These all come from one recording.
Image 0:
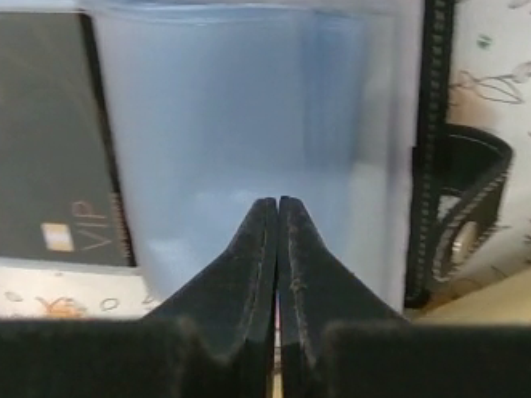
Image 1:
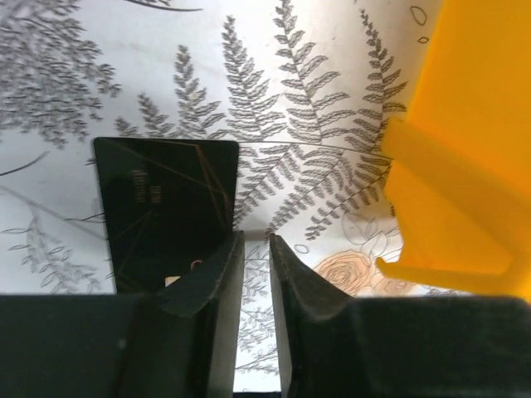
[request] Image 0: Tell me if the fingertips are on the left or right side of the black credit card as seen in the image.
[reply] right
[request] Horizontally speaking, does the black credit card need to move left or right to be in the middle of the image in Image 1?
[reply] right
